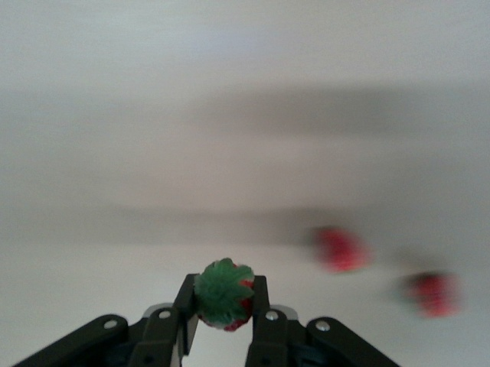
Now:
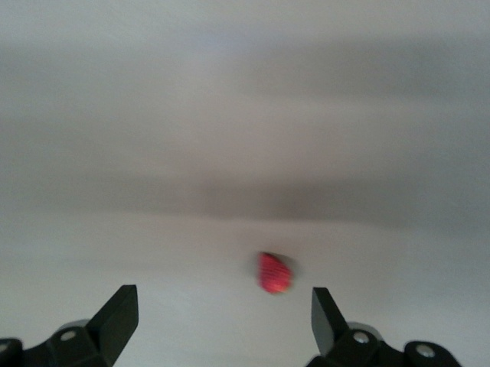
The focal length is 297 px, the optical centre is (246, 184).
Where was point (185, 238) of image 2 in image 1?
[239, 215]
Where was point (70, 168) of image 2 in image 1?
[106, 130]
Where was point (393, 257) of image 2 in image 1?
[479, 225]
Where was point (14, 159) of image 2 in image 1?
[36, 122]
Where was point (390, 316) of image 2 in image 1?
[471, 301]
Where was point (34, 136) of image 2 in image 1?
[64, 90]
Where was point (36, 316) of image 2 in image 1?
[43, 329]
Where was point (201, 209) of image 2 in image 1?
[262, 175]
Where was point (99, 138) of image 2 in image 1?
[145, 90]
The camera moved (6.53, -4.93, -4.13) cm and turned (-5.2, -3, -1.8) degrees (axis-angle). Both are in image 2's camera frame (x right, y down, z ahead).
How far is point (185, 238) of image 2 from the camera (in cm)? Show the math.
Same point in image 1: (239, 215)
Lens distortion: small
With the camera's turn undone = (239, 215) rotated by (5.2, 3, 1.8) degrees = (254, 188)
Parallax in x = 254 − 185 = 69 px
Pixels from centre = 254 − 246 = 8 px
Depth = (focal length × move right − pixels from centre × move ahead) ÷ parallax = (297 × 6.53 − 8 × (-4.13)) ÷ 69 = (1939.41 − (-33.04)) ÷ 69 = 1972.45 ÷ 69 = 28.6 cm
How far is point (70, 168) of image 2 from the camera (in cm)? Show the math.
Same point in image 1: (106, 130)
Lens distortion: small
With the camera's turn undone = (106, 130) rotated by (5.2, 3, 1.8) degrees = (124, 99)
Parallax in y = 99 − 168 = -69 px
Pixels from centre = 99 − 184 = -85 px
Depth = (focal length × move down − pixels from centre × move ahead) ÷ parallax = (297 × (-4.93) − (-85) × (-4.13)) ÷ (-69) = (-1464.21 − 351.05) ÷ (-69) = -1815.26 ÷ (-69) = 26.3 cm
